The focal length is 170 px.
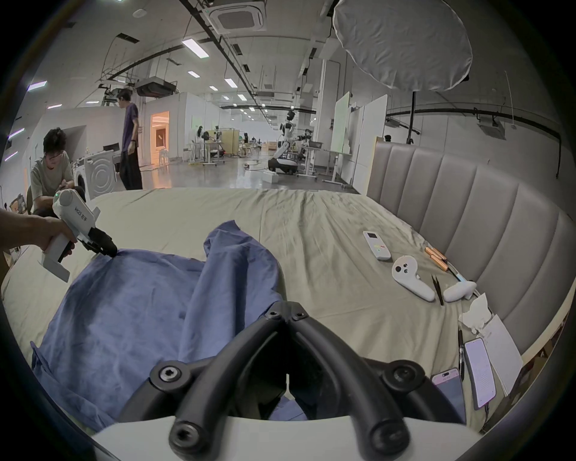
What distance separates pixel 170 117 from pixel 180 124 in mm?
621

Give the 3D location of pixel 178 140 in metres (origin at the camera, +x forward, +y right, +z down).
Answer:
(5.089, -4.214, -3.478)

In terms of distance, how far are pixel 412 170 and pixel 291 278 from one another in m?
0.665

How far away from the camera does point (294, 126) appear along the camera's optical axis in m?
3.459

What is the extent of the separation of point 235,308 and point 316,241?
293 mm

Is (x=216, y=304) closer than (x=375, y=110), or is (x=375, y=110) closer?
(x=216, y=304)

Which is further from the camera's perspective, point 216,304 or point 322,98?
point 322,98

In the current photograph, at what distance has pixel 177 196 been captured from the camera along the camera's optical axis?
69.9 cm

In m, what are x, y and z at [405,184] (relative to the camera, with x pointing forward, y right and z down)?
(0.613, 0.512, -0.201)

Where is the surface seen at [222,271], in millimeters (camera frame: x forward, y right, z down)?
(287, -118, 73)

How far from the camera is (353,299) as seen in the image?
11.48 inches

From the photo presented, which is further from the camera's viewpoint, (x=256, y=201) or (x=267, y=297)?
(x=256, y=201)

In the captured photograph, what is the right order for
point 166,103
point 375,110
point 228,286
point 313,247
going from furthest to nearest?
1. point 166,103
2. point 375,110
3. point 313,247
4. point 228,286

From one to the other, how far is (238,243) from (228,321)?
0.193 metres

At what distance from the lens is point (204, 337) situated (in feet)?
0.629

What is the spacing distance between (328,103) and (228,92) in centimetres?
423.9

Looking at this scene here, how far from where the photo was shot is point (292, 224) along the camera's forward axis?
1.787ft

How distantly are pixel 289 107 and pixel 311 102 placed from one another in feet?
3.025

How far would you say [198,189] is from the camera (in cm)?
80.5

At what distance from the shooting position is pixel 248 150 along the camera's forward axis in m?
6.039

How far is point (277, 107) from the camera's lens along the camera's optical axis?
18.335 ft

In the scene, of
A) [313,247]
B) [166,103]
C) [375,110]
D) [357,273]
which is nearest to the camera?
[357,273]

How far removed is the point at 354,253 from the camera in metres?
0.428
